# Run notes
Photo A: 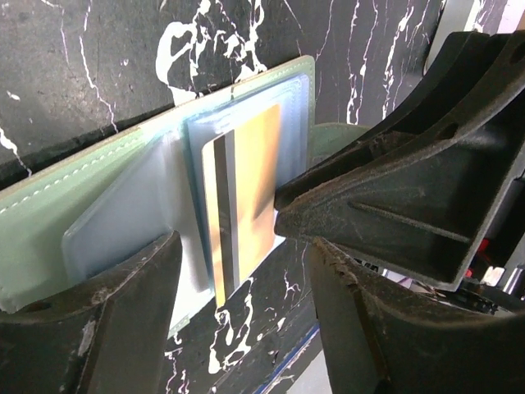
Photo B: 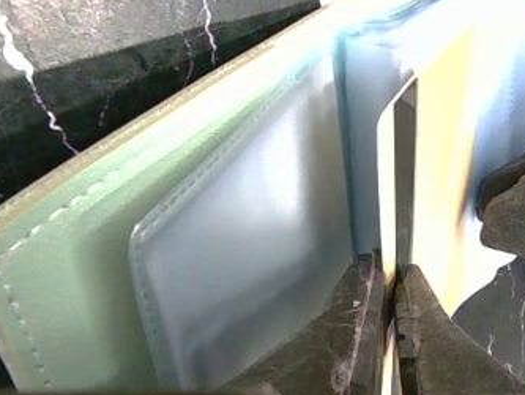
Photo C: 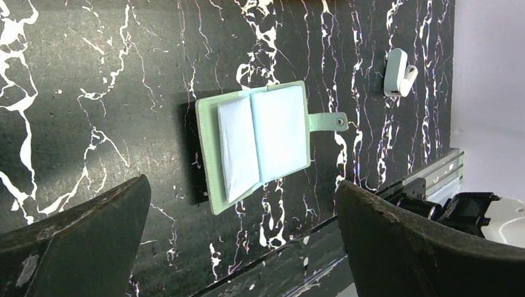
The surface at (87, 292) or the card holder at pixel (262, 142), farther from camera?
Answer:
the card holder at pixel (262, 142)
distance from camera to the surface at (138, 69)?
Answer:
24.5 centimeters
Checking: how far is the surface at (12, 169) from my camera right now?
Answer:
19.9 centimeters
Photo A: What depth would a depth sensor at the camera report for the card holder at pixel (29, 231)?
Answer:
9.8 centimeters
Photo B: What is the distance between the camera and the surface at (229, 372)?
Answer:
13.1 centimeters
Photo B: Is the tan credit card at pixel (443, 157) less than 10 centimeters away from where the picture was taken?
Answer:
nope
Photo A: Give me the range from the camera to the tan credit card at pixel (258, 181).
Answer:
17.0 centimeters
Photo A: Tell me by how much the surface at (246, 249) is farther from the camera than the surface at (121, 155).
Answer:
6.8 centimeters
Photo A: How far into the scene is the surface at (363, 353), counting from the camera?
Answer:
7.7 centimeters
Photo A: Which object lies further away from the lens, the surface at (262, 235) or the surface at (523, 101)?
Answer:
the surface at (262, 235)
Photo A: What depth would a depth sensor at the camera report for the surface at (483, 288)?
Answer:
35.7 centimeters
